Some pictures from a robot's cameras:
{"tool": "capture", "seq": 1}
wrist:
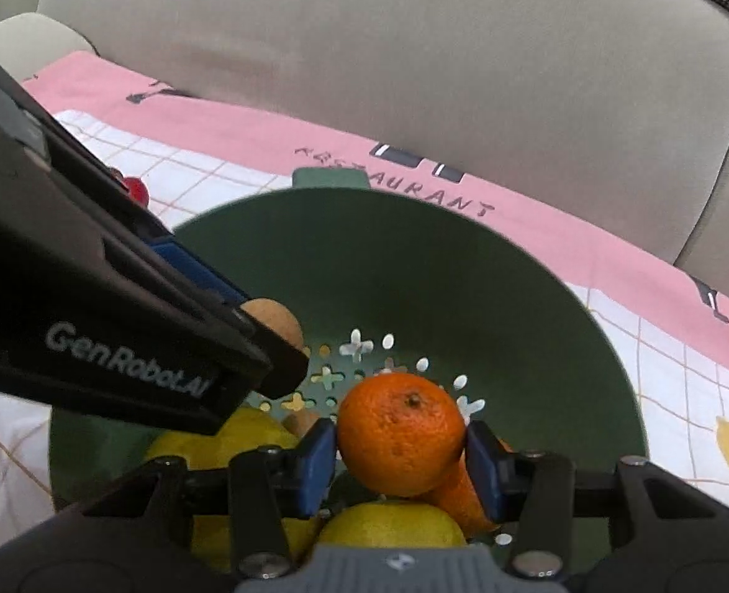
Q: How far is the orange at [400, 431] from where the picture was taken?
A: approximately 5.0 inches
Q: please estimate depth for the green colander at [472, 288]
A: approximately 8.0 inches
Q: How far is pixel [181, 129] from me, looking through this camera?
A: approximately 15.1 inches
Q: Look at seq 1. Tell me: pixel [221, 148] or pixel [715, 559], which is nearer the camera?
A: pixel [715, 559]
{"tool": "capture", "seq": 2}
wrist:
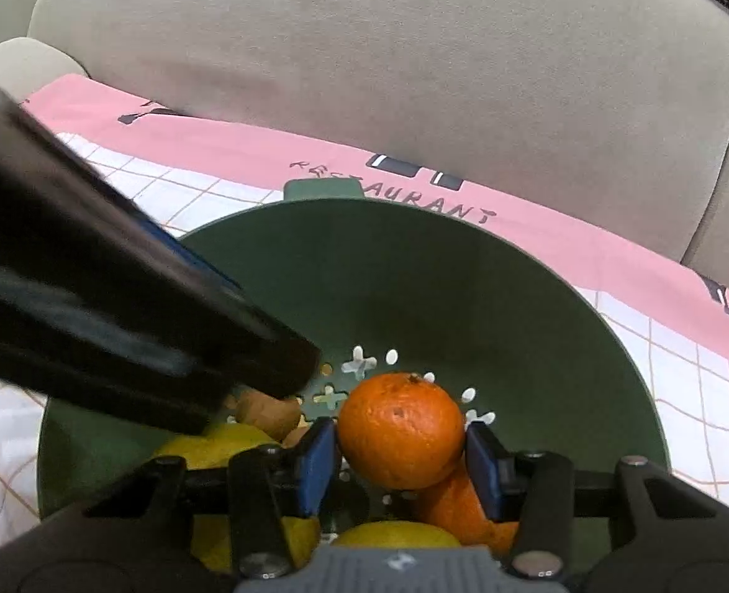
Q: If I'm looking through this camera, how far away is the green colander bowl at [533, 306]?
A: approximately 7.1 inches
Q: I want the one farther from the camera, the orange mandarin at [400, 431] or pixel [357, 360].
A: pixel [357, 360]
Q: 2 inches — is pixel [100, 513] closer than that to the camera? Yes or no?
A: no
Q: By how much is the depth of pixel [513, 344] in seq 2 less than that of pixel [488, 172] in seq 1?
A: 8.6 inches
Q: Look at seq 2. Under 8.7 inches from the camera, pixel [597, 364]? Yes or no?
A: yes
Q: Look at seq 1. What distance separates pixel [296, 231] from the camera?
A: approximately 7.8 inches
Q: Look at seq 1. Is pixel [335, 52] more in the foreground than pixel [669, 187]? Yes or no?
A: no
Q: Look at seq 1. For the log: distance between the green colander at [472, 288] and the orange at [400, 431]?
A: approximately 3.8 inches
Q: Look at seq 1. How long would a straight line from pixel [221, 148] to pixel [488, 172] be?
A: approximately 9.4 inches
